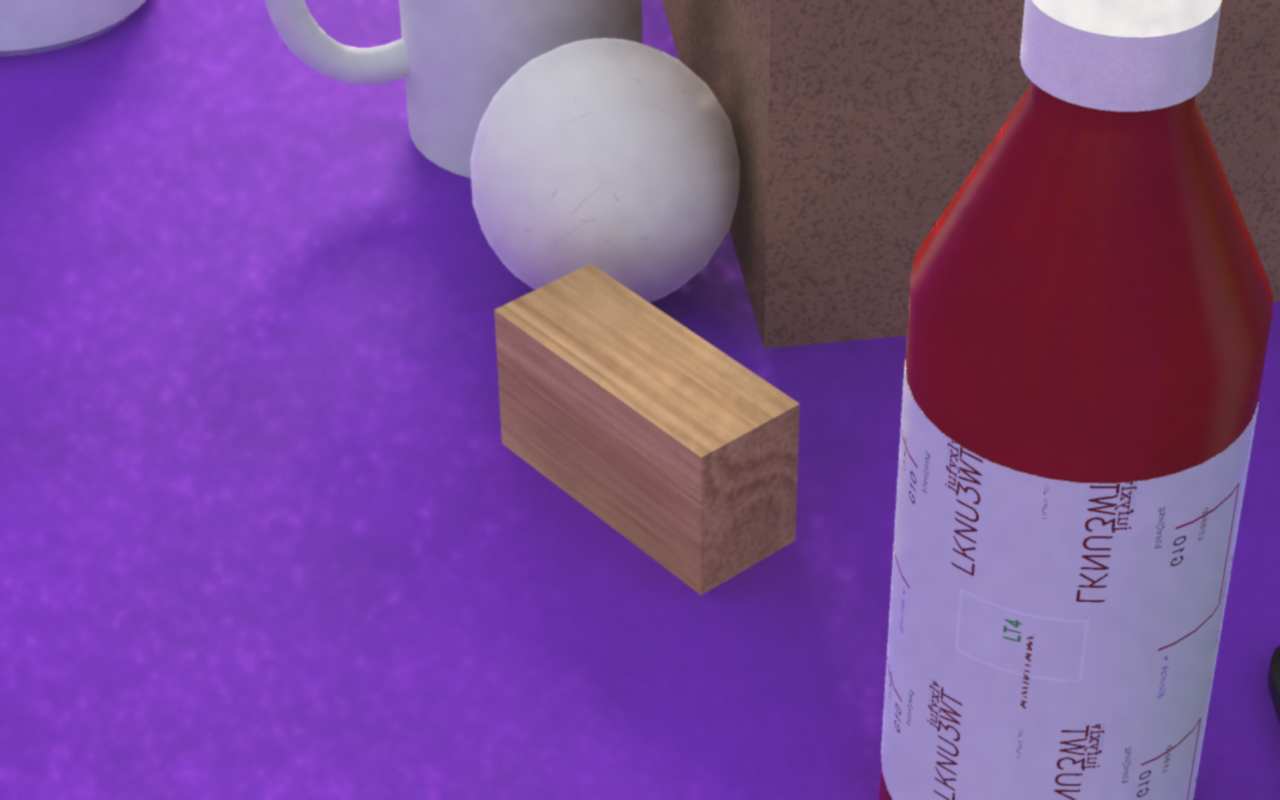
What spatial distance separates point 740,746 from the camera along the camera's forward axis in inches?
21.03

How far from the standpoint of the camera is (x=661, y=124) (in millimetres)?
616

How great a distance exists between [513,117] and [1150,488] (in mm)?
240

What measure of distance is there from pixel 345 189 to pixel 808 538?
7.39 inches

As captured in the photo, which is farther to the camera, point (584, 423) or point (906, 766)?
point (584, 423)

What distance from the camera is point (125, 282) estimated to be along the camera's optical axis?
26.37 inches

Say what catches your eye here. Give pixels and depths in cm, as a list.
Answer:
- ball [605,168]: 61.2 cm

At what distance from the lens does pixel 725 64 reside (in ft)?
2.179

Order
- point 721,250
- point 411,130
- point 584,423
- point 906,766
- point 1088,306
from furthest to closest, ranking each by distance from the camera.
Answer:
point 411,130 → point 721,250 → point 584,423 → point 906,766 → point 1088,306

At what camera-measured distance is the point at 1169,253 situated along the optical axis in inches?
16.22

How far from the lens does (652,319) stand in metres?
0.587

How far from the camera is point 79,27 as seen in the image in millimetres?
761

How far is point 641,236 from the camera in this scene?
618mm

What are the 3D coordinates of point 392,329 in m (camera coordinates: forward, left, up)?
(0.652, 0.062, 0.018)

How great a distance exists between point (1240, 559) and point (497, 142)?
19.9 cm

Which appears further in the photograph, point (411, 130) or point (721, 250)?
point (411, 130)

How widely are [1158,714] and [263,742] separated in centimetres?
18.5

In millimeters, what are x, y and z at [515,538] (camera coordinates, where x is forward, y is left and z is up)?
(587, 28, -31)
